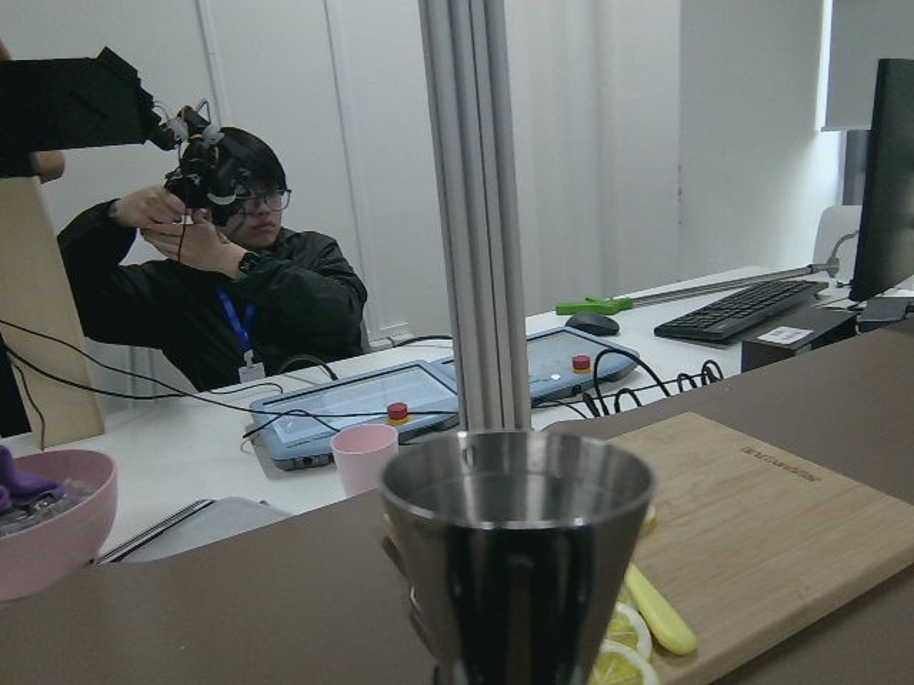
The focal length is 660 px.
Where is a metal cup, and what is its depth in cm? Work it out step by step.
Pixel: (477, 527)
Edges: (400, 557), (629, 557)
Apparent span = 629 − 400 = 229 px
Real span ≈ 5.4 cm
Distance = focal length × real span ÷ apparent span = 660 × 5.4 ÷ 229 = 15.6 cm
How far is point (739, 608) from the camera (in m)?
0.392
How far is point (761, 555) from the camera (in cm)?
43.5
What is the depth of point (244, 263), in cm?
118.2
